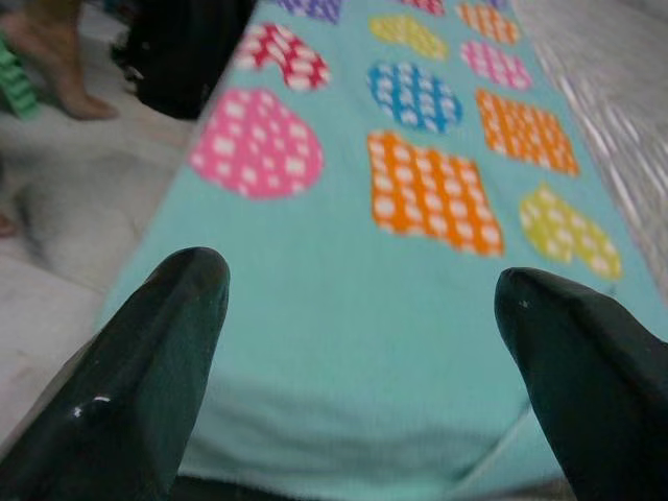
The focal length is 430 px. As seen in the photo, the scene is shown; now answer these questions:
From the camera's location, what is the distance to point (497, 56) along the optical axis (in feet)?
2.218

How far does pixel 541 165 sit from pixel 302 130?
299 millimetres

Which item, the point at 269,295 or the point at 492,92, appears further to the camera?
the point at 492,92

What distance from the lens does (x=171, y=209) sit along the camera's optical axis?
1.004ft

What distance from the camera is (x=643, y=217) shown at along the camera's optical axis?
0.525 m

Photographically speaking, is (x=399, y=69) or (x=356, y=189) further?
(x=399, y=69)

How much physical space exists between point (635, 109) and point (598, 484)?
2.885 ft

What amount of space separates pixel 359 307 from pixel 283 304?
0.183ft

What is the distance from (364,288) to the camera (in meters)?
0.317

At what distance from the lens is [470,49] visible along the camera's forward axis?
658 millimetres

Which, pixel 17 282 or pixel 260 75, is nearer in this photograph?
pixel 260 75

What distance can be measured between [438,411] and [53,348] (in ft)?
1.981

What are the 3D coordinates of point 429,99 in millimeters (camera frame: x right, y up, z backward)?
(112, 187, -522)

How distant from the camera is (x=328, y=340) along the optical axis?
28.3cm

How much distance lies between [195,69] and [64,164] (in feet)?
1.023

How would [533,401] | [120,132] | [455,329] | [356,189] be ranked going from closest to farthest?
[533,401]
[455,329]
[356,189]
[120,132]

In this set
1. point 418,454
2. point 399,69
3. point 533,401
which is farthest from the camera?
point 399,69

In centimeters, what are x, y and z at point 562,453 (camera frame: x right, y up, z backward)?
(4.0, -3.7, -7.6)

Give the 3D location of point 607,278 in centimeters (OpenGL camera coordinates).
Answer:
(26.7, -2.7, -41.9)

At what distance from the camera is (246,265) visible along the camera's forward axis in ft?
0.978

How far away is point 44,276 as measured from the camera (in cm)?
69.4

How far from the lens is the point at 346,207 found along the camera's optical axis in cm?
36.3

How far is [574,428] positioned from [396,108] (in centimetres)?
45.9
